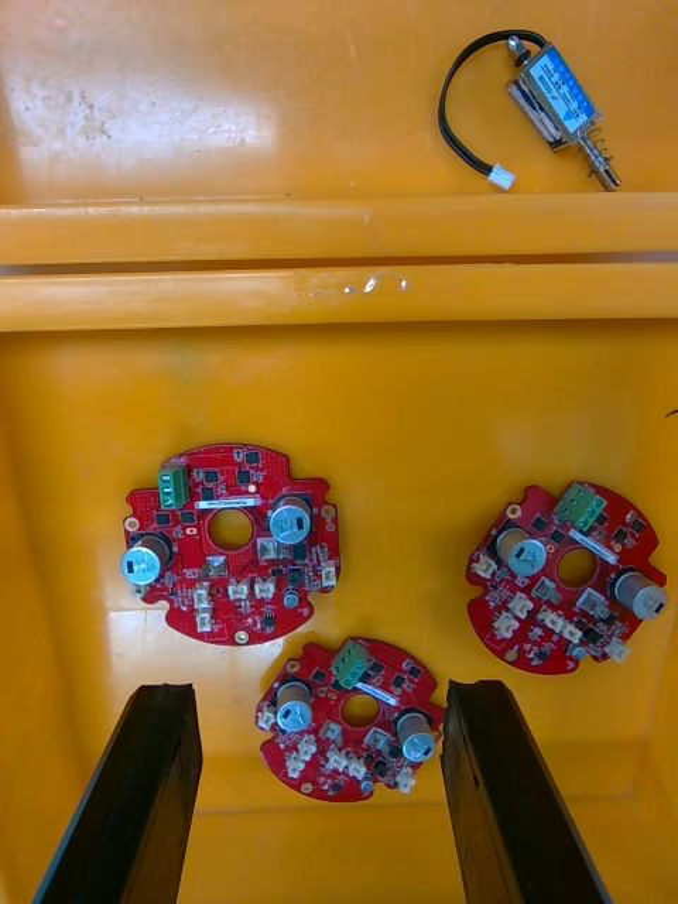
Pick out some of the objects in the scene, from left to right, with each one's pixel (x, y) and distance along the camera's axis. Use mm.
- red circuit board: [259, 592], 242 mm
- red circuit board: [393, 673], 270 mm
- red circuit board: [538, 625], 250 mm
- small metal solenoid: [545, 88], 180 mm

